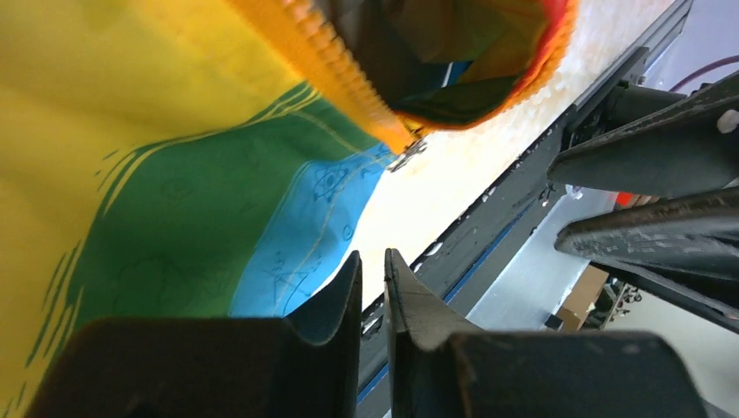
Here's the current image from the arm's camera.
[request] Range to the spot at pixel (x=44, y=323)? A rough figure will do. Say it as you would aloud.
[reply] Eight centimetres.
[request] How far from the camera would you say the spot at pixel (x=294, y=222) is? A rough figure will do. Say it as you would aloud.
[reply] Fourteen centimetres.
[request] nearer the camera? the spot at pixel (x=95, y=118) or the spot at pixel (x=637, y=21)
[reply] The spot at pixel (x=95, y=118).
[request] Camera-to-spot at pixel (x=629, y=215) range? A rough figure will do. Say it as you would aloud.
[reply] Eleven centimetres.
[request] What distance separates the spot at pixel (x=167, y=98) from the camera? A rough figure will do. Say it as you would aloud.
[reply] Nine centimetres.
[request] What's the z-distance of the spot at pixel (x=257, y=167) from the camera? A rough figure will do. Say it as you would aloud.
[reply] Eleven centimetres.
